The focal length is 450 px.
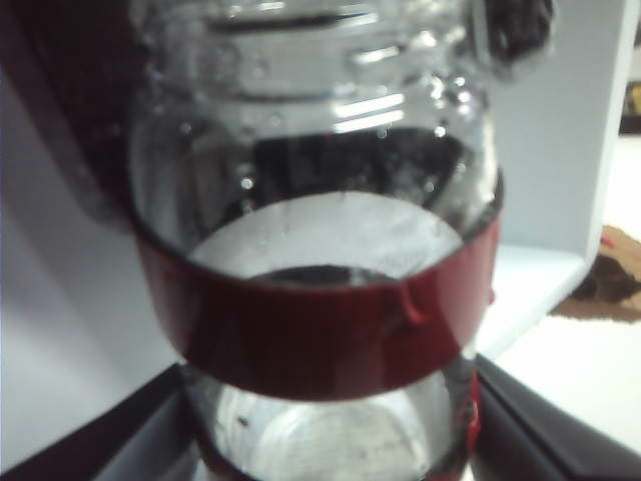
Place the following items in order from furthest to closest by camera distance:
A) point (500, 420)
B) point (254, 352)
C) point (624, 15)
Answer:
point (624, 15) > point (500, 420) > point (254, 352)

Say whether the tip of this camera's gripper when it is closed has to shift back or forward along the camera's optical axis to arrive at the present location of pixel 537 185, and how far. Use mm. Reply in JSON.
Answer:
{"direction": "forward", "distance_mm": 103}

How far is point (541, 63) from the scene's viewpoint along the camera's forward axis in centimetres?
18.4

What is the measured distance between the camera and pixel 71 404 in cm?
12.6

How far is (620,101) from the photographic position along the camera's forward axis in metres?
0.185

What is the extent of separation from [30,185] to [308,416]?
7.1 cm

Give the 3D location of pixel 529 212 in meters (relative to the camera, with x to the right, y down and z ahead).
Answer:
(0.101, -0.015, 0.228)

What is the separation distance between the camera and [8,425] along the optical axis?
0.104 metres

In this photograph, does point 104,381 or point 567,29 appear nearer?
point 104,381

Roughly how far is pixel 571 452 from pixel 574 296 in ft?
0.578

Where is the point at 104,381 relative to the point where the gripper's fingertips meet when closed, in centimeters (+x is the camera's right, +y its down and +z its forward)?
(-5.6, -0.2, 2.3)

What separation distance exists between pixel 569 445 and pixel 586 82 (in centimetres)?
15.3

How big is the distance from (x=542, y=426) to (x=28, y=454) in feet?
0.393

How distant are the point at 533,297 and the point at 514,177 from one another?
0.191ft

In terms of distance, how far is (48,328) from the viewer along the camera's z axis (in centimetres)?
11.4

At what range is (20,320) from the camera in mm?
107

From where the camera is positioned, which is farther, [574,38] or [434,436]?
[574,38]

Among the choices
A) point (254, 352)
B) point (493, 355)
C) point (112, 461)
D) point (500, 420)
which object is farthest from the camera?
point (493, 355)

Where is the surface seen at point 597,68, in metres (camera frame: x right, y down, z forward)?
(0.105, -0.068, 0.177)

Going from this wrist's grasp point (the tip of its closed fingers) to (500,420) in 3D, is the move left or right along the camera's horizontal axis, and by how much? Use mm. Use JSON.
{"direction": "right", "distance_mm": 49}

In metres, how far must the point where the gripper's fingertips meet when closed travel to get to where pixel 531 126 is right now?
0.163

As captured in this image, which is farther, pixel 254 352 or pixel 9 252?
pixel 9 252

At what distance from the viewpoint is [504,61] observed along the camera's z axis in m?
0.173

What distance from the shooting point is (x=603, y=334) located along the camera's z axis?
0.703 ft

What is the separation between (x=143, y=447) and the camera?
9.1cm

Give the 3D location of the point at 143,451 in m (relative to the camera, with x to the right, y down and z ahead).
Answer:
(-0.037, 0.042, 0.091)

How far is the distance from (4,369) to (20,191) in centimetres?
4.4
